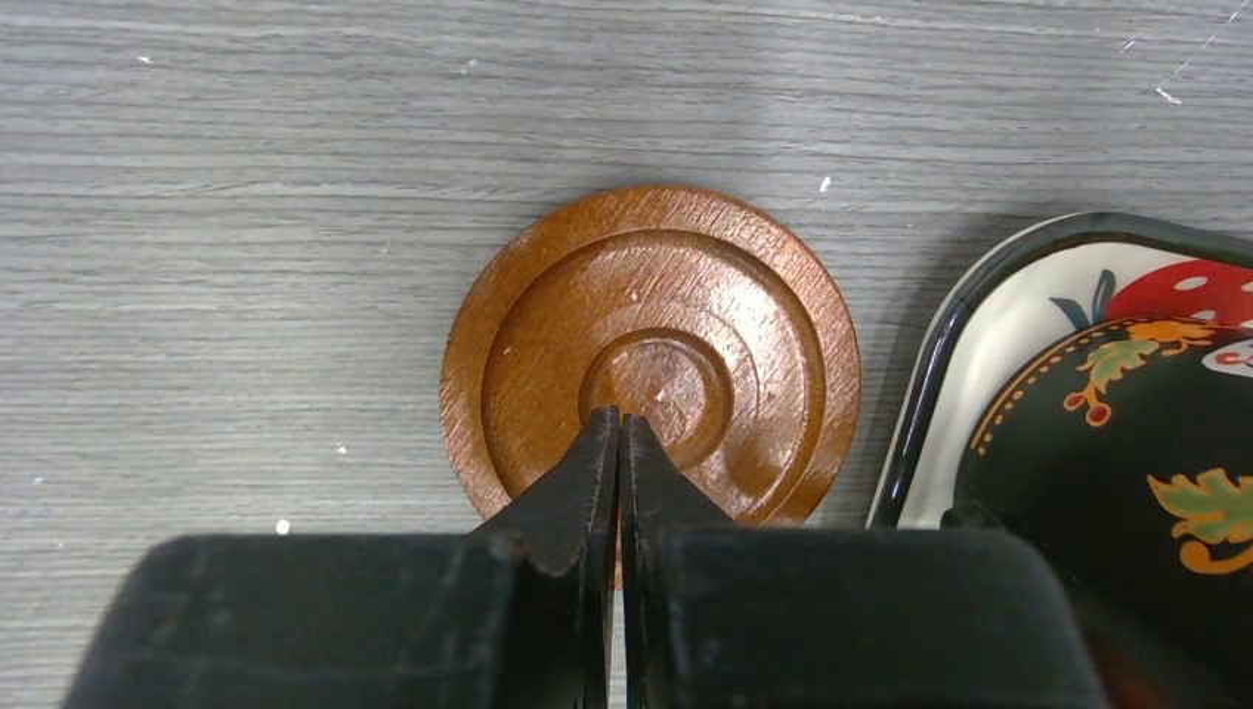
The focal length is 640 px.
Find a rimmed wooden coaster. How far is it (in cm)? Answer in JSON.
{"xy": [655, 306], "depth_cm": 16.1}
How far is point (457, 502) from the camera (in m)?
0.178
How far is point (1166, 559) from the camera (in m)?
0.120
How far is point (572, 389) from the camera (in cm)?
16.4
